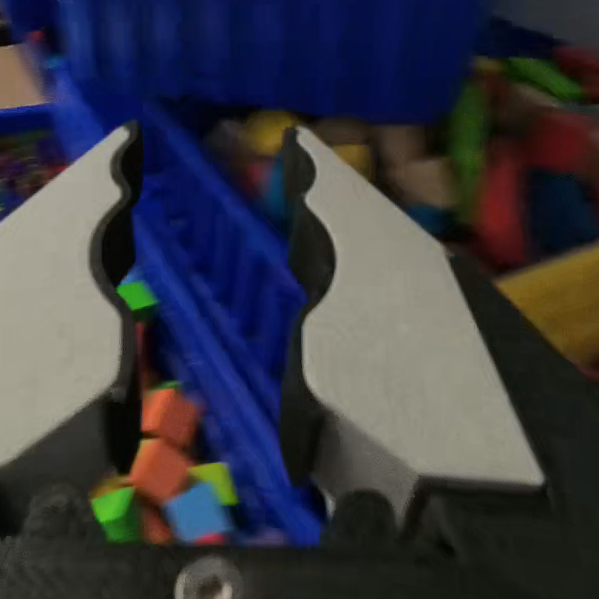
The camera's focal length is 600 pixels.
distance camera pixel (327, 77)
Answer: 0.306 m.
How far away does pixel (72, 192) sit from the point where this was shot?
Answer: 0.099 m.
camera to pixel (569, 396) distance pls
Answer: 0.080 m.
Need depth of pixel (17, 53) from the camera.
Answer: 0.823 m.
